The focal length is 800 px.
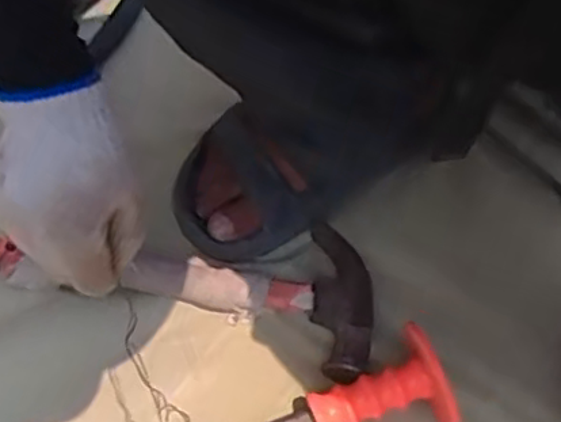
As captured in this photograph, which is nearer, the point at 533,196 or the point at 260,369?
the point at 260,369

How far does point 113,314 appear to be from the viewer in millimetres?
642

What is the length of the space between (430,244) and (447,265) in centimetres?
2.1

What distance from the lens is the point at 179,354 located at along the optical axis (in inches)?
23.36

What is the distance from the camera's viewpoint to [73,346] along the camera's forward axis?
24.69 inches

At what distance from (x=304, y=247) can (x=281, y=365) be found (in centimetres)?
10.2

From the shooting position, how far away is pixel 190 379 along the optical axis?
1.934 feet

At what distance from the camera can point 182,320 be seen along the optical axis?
604 millimetres

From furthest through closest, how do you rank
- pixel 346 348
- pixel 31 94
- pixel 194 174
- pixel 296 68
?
pixel 194 174 > pixel 346 348 > pixel 296 68 > pixel 31 94

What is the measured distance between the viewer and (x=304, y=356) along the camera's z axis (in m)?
0.62

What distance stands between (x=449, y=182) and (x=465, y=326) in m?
0.12

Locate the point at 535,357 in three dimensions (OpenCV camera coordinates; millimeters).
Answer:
(194, 112, 622)

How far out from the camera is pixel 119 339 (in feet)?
2.11

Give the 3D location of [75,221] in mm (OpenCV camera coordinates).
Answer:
(-128, 7, 493)

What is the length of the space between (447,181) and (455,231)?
45 millimetres

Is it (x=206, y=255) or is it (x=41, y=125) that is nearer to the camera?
(x=41, y=125)

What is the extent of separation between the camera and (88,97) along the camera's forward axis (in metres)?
0.49

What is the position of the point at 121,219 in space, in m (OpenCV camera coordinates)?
(-0.104, 0.005, 0.519)

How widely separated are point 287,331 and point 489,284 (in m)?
0.16

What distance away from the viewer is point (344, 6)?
1.564 feet

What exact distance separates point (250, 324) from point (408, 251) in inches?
5.47

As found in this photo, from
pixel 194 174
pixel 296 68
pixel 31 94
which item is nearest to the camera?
pixel 31 94

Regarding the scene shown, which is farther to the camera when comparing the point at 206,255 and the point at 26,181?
the point at 206,255
